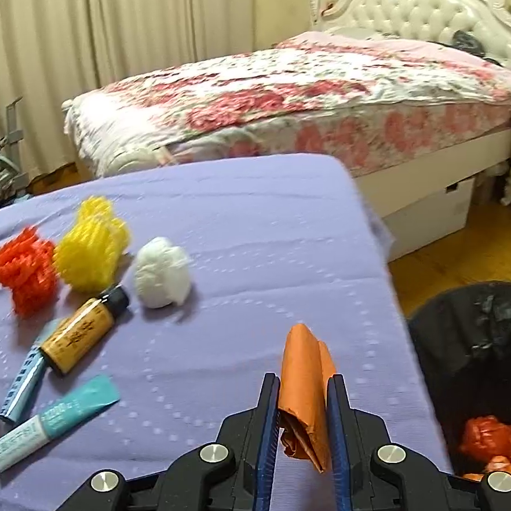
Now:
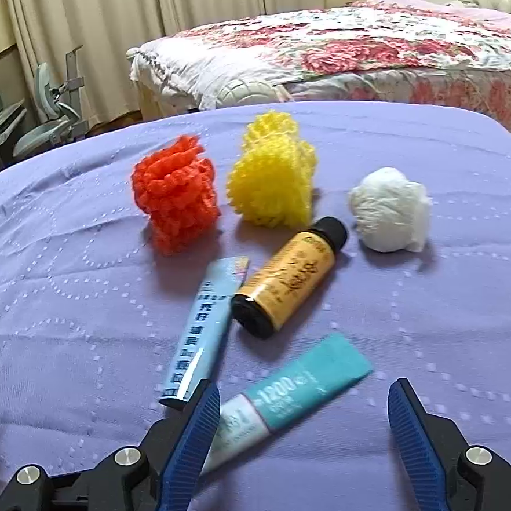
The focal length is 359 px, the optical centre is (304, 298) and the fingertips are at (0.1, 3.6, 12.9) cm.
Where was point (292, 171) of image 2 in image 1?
[89, 250]
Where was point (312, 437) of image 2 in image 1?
[72, 445]
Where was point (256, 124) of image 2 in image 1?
[82, 209]
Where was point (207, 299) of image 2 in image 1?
[34, 350]
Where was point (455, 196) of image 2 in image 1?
[238, 249]
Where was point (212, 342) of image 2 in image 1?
[30, 380]
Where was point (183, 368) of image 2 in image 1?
[10, 396]
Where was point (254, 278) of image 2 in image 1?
[52, 335]
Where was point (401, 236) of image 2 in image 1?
[161, 294]
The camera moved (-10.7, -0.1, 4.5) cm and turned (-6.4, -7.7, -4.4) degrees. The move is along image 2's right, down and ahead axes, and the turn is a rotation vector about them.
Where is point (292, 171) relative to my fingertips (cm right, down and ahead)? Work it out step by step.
Same point in image 1: (89, 250)
Lens distortion: too large to triangulate
Depth by eye ≈ 17.7 cm
Right of the camera ≈ -0.7 cm
Down from the camera ≈ -6.6 cm
Offset = (right, down, depth) - fingertips = (-0.7, -6.6, 17.7) - (0.1, 3.6, 12.9) = (-0.8, -10.2, 4.8) cm
Would the fingertips close on that exact spot? no
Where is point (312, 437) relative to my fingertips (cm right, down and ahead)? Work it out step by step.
Same point in image 1: (72, 445)
Lens distortion: too large to triangulate
Depth by eye ≈ 12.5 cm
Right of the camera ≈ 0.3 cm
Down from the camera ≈ 5.1 cm
Offset = (right, down, depth) - fingertips = (0.3, 5.1, 12.5) - (0.1, 3.6, 12.9) = (0.2, 1.5, -0.4) cm
Would the fingertips close on that exact spot? maybe
